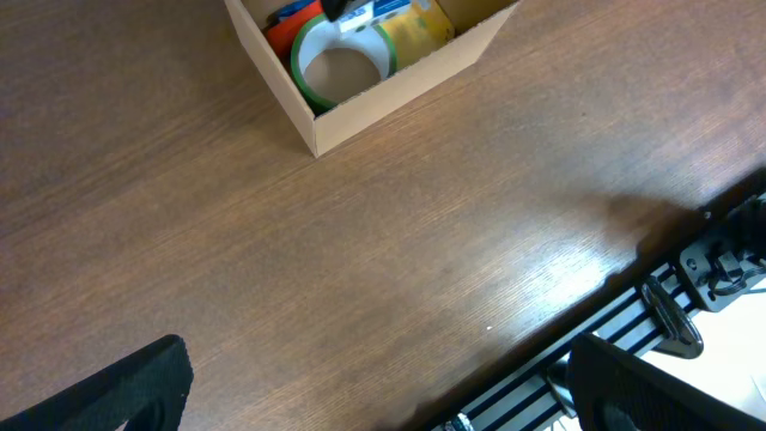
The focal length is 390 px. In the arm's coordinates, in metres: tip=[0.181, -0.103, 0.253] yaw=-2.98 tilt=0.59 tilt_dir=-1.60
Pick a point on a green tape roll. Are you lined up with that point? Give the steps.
Green tape roll: pixel (317, 40)
Where the gripper would land: (346, 287)
Error right in the picture ~ -0.030 m
Error up in the picture ~ 0.219 m
Picture right, in the arm's axes = (cos(yaw), sin(yaw)) = (cos(-2.98), sin(-2.98)) = (-0.987, -0.161)
Picture up, in the arm's axes = (-sin(yaw), cos(yaw)) = (0.161, -0.987)
Move = error right * picture right + error up * picture up = -0.030 * (-0.987, -0.161) + 0.219 * (0.161, -0.987) = (0.065, -0.211) m
Goal = tip + move = (0.181, -0.103) + (0.065, -0.211) = (0.246, -0.314) m
Length of the move = sqrt(0.065**2 + (-0.211)**2) = 0.221 m
Lined up (within 0.02 m)? 0.221 >= 0.02, so no
